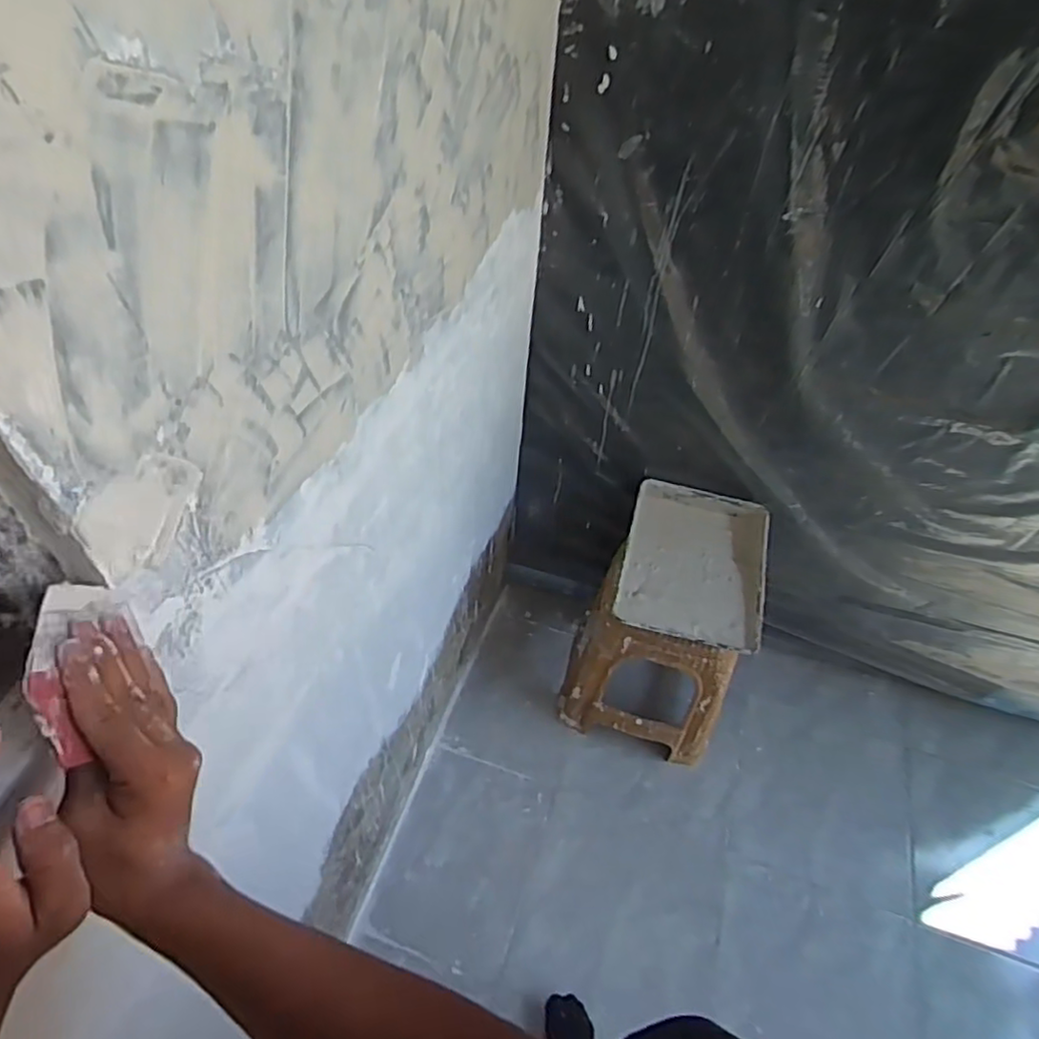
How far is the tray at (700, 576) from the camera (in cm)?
133.8
